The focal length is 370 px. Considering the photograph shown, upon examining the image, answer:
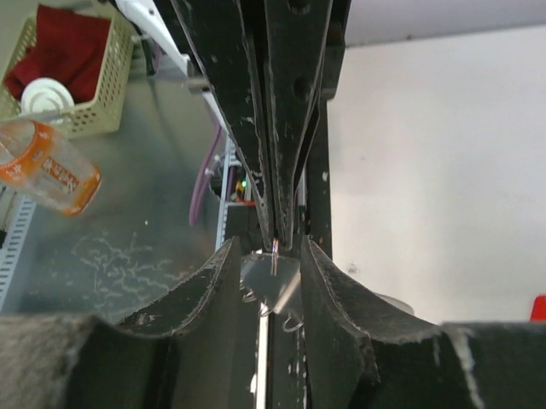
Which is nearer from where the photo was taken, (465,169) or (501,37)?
(465,169)

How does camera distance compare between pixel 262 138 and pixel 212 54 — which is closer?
pixel 212 54

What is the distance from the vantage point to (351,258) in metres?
0.492

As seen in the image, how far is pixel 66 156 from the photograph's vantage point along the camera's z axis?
1.751ft

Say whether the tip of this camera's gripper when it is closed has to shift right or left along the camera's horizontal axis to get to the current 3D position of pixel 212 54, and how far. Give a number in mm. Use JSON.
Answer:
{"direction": "left", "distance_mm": 20}

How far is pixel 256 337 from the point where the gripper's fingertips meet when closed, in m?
0.354

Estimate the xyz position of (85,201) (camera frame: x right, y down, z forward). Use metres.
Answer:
(-0.302, -0.005, 0.591)

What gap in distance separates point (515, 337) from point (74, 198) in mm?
629

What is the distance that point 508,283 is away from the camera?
0.443m

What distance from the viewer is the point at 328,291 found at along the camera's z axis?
0.091m

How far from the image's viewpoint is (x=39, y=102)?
0.654 meters

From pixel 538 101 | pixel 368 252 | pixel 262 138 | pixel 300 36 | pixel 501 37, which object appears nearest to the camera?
pixel 300 36

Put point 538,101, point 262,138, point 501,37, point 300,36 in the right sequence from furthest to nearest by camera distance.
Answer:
1. point 501,37
2. point 538,101
3. point 262,138
4. point 300,36

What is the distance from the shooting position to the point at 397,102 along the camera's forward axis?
0.585 m

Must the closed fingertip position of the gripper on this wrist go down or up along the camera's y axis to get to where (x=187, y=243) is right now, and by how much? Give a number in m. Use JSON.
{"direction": "down", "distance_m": 0.040}

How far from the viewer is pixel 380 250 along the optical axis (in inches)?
19.29

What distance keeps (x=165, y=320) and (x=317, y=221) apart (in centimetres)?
46.5

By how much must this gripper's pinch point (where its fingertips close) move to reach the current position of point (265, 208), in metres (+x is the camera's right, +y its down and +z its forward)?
(-0.002, -0.015, 0.017)

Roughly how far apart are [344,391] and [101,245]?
57.7 centimetres

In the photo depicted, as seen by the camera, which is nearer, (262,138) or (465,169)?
(262,138)

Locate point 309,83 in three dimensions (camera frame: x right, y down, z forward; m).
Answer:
(0.013, -0.045, 0.137)

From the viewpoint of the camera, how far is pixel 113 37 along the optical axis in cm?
67.6

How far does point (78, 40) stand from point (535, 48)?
31.83 inches

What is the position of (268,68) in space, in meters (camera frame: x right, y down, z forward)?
(-0.002, -0.050, 0.134)

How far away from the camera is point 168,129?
0.648 metres

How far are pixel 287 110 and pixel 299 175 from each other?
0.111 feet

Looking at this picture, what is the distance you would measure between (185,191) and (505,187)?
46.3cm
